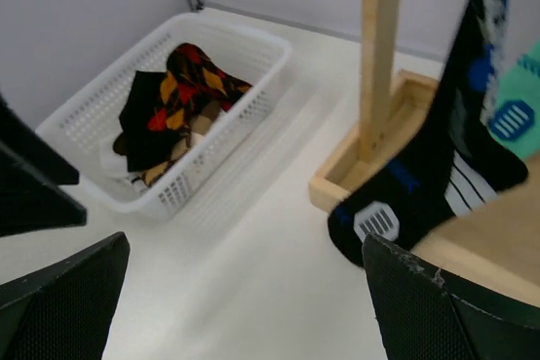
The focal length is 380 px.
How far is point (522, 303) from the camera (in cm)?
8.5
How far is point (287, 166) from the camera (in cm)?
56.3
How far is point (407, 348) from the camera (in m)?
0.11
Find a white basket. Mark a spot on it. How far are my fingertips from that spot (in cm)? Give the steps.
Where the fingertips would meet: pixel (243, 239), depth ≈ 14.9 cm
White basket: pixel (251, 55), depth ≈ 61.7 cm
Forward = object depth - fingertip depth = 61.7 - 14.9 = 46.8 cm
Right of the fingertips ≈ 0.1 cm
Down from the fingertips ≈ -23.4 cm
Total distance = √(forward² + right² + down²) = √(46.8² + 0.1² + (-23.4)²) = 52.3 cm
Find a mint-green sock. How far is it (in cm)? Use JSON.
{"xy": [527, 120], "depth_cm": 45.4}
